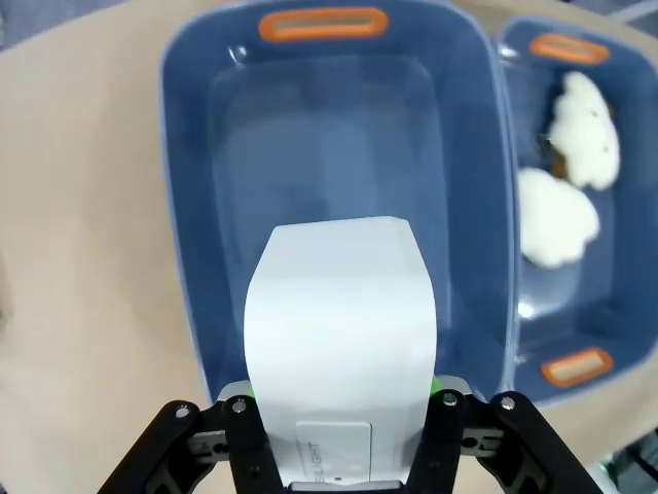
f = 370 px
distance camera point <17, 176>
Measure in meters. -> 0.256
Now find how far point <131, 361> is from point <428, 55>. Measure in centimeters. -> 35.8
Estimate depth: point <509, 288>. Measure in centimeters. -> 21.7
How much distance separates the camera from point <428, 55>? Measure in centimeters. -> 24.7
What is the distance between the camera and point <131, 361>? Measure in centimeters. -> 29.6
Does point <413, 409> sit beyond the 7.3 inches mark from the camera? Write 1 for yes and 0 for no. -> 0
